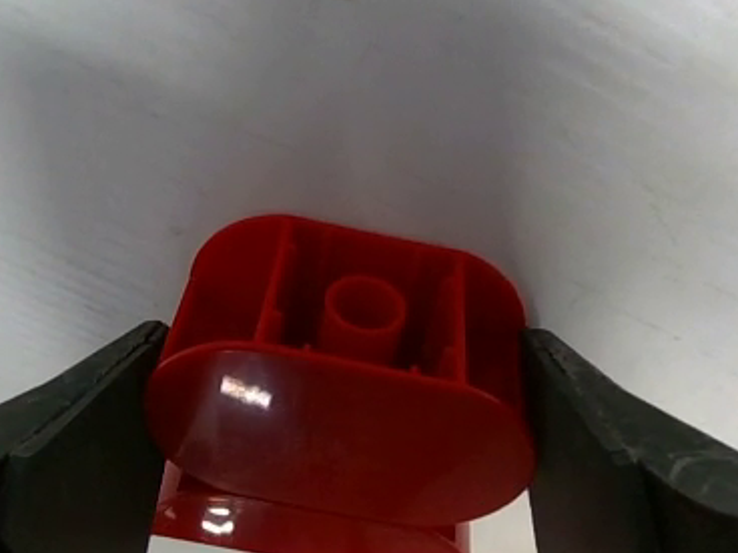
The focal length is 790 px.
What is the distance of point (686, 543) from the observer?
0.07m

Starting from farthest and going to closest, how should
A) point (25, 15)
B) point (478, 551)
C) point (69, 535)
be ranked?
1. point (478, 551)
2. point (25, 15)
3. point (69, 535)

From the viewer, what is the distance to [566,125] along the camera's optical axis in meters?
0.12

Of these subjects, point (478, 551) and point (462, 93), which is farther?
point (478, 551)

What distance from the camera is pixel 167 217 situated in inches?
5.54

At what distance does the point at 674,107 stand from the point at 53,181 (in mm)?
104

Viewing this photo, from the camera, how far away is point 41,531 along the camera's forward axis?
0.09 metres

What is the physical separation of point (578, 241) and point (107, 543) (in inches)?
3.47

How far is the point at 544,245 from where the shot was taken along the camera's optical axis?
13.7 centimetres

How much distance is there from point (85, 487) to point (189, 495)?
3.5 centimetres

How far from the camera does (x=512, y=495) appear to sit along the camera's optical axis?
0.13 m

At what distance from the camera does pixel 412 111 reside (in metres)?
0.12

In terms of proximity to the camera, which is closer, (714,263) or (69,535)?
(69,535)

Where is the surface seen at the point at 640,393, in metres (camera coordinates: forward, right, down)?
(0.159, 0.055, 0.024)

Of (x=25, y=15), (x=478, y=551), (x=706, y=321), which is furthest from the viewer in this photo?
(x=478, y=551)

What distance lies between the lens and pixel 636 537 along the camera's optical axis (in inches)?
3.13

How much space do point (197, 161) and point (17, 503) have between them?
6.6 cm

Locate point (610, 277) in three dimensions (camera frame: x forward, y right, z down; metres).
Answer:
(0.140, 0.043, 0.000)

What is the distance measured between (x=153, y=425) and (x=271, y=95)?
5.6cm

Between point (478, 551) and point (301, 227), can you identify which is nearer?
point (301, 227)

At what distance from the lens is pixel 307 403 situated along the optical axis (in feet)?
0.38

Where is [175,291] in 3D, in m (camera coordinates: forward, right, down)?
(0.152, -0.037, 0.003)

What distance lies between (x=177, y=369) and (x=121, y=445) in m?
0.01
